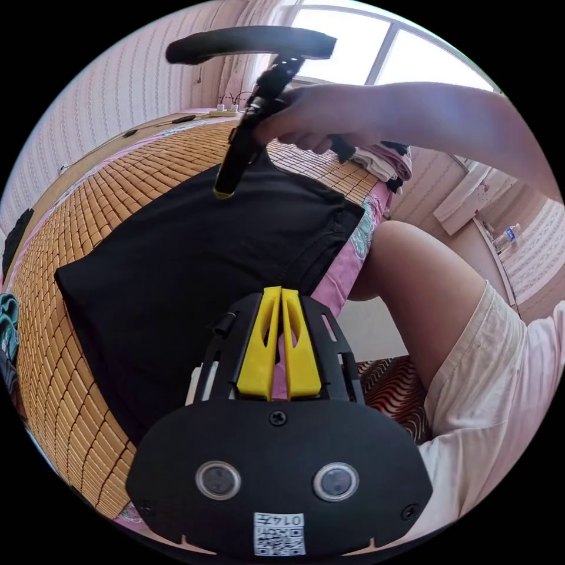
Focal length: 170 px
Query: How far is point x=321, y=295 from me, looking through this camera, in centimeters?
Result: 24.4 centimeters
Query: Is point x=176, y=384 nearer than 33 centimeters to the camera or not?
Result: yep
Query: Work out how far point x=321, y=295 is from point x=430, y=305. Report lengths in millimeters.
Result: 210 millimeters
